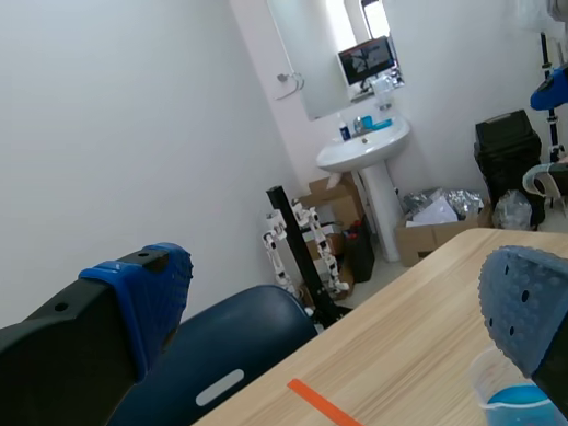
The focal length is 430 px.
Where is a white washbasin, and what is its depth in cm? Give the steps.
Position in the image: (362, 152)
Edge pixels: (320, 167), (409, 130)
Apparent size = sqrt((409 - 320)^2 + (167 - 130)^2) = 96 px
True size ≈ 50.2 cm
Depth = focal length * true size / apparent size = 430 * 50.2 / 96 = 224.9 cm
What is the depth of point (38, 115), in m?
1.175
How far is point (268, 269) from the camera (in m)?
2.146
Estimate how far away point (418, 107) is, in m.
2.396
